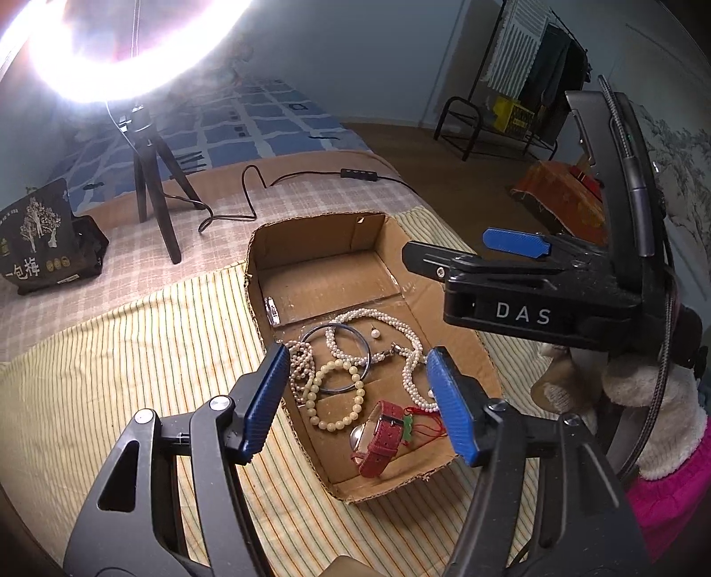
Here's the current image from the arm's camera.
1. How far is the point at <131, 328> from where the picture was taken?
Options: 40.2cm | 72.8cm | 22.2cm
22.2cm
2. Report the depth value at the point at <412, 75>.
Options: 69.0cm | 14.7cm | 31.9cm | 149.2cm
149.2cm
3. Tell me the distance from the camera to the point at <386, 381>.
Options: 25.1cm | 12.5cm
25.1cm
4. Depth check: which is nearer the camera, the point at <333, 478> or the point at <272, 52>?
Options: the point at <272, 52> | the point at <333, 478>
the point at <333, 478>
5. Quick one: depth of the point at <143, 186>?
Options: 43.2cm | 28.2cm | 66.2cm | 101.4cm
28.2cm
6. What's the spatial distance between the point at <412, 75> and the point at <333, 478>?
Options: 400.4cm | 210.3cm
210.3cm
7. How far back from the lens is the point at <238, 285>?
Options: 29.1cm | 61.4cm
29.1cm
